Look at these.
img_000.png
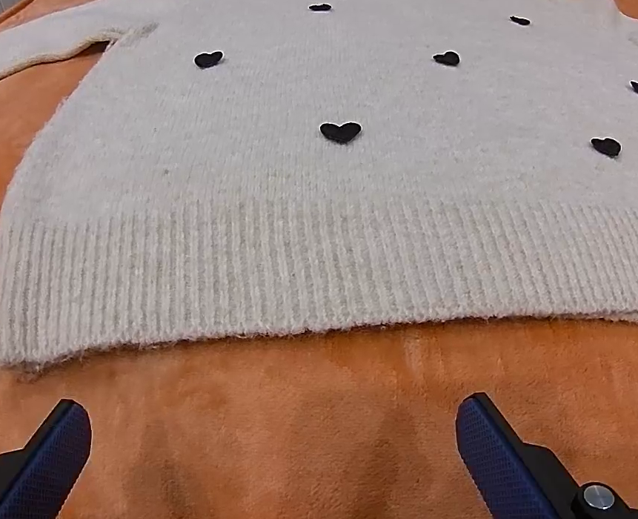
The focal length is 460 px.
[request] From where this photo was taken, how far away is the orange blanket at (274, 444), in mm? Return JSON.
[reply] {"answer_mm": 137}
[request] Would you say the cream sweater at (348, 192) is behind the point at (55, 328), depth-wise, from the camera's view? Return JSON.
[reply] {"answer": true}
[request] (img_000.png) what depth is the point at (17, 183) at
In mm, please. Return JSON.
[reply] {"answer_mm": 190}
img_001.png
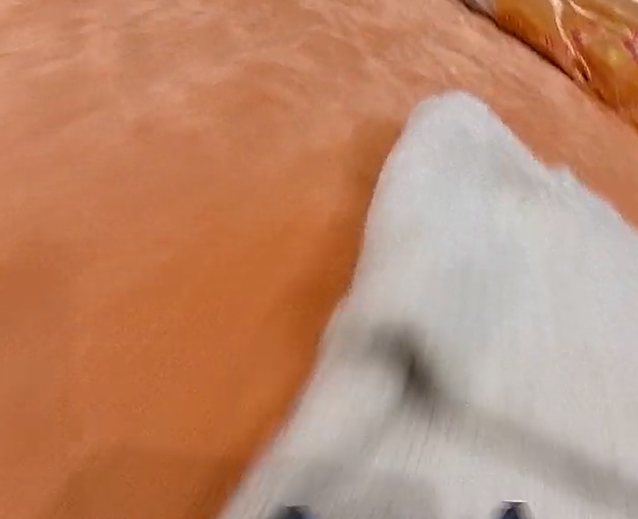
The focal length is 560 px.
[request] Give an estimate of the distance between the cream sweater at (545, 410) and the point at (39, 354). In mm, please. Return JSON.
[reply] {"answer_mm": 149}
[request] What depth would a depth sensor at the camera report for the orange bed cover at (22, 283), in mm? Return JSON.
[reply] {"answer_mm": 136}
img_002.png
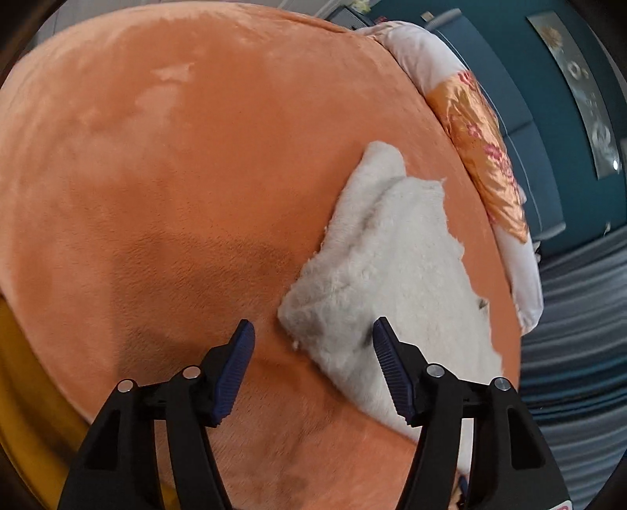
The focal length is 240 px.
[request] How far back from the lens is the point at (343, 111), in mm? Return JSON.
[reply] {"answer_mm": 224}
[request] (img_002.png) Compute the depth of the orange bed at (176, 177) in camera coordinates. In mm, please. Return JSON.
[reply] {"answer_mm": 99}
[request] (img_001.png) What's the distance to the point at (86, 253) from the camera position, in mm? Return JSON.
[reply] {"answer_mm": 152}
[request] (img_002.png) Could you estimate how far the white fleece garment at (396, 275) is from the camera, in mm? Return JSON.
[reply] {"answer_mm": 159}
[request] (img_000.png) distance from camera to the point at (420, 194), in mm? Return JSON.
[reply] {"answer_mm": 189}
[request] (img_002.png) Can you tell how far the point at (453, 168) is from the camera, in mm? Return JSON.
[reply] {"answer_mm": 562}
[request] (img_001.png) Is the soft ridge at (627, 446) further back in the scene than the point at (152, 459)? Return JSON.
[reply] {"answer": true}
